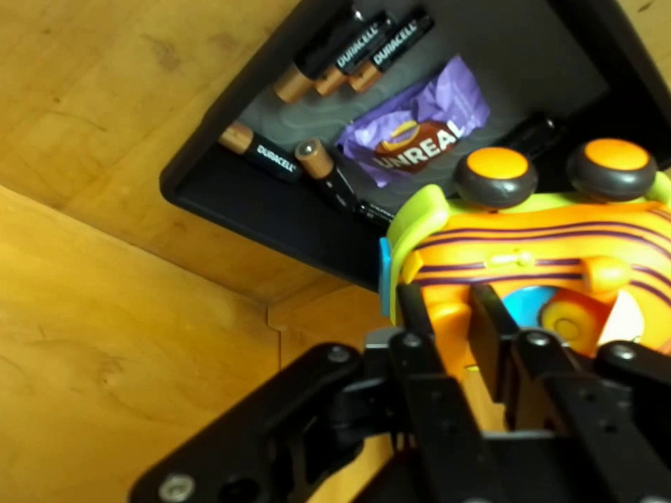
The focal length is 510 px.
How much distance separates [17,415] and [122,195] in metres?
0.120

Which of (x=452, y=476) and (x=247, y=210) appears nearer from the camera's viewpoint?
(x=452, y=476)

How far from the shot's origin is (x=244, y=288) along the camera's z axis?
373 mm

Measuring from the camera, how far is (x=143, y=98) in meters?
0.237

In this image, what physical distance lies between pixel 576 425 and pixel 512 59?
187 millimetres

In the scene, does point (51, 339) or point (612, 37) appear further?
point (51, 339)

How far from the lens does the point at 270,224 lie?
0.253 m

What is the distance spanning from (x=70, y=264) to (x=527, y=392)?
25.7cm

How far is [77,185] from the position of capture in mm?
280

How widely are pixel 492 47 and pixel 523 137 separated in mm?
54

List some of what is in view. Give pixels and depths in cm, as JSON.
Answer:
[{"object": "purple candy wrapper", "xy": [420, 122], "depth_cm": 22.8}, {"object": "black tray", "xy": [284, 241], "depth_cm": 25.5}]

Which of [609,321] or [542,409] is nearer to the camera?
[542,409]

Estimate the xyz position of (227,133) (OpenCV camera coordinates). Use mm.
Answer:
(-49, -54, 238)

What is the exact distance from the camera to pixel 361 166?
260 mm

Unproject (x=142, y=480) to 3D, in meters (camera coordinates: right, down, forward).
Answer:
(-0.031, 0.037, 0.084)

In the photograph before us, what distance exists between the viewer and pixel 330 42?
0.202 m

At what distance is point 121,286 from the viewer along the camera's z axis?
0.305 metres

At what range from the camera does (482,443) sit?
0.272 ft
